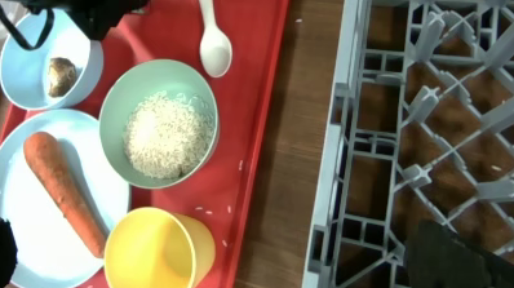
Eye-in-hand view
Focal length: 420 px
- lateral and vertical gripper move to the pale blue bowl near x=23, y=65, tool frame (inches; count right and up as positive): [-8.0, -4.0]
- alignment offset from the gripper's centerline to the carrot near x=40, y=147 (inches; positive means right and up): [-6.8, -6.5]
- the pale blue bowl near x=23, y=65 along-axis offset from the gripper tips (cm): 35.3
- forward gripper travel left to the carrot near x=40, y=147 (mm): 288
